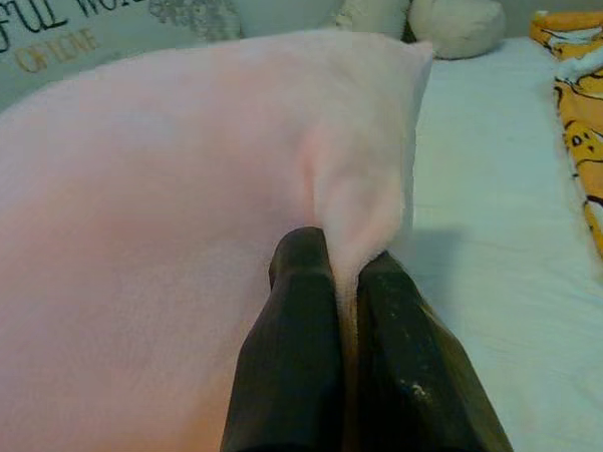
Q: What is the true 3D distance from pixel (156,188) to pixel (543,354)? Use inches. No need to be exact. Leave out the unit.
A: 12
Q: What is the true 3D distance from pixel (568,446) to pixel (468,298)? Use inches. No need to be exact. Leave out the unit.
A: 5
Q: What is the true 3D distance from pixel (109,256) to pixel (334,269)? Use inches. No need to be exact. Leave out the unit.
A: 2
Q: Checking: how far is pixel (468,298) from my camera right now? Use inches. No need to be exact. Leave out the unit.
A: 13
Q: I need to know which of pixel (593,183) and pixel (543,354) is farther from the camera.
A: pixel (593,183)
